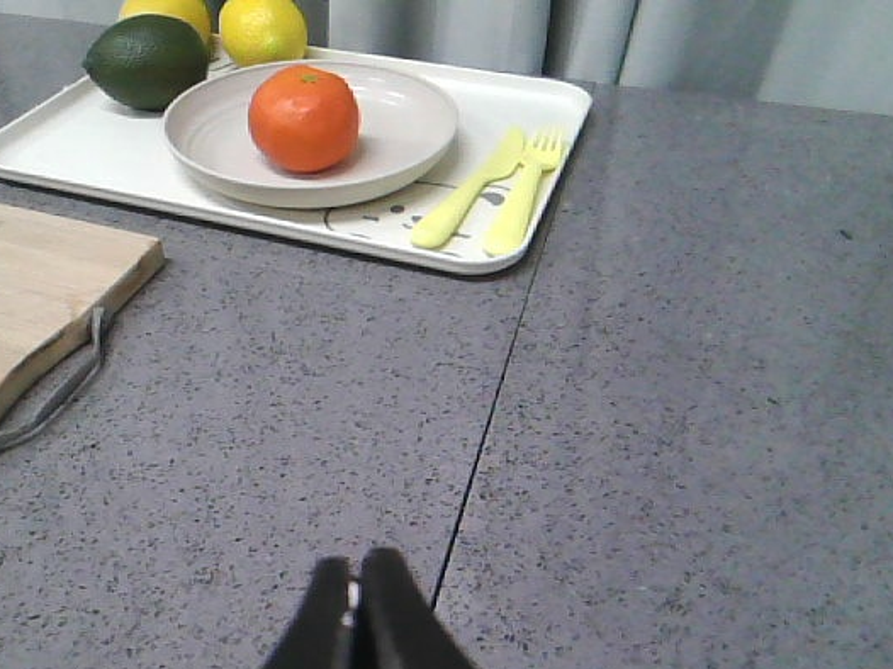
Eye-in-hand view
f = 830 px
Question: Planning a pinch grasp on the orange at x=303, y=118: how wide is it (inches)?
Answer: 2.7 inches.

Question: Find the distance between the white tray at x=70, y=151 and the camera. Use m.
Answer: 0.588 metres.

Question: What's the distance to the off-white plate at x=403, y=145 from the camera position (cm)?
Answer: 59.0 centimetres.

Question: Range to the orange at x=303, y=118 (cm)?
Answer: 51.7 centimetres.

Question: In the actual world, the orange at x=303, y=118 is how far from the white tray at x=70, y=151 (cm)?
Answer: 18.1 centimetres.

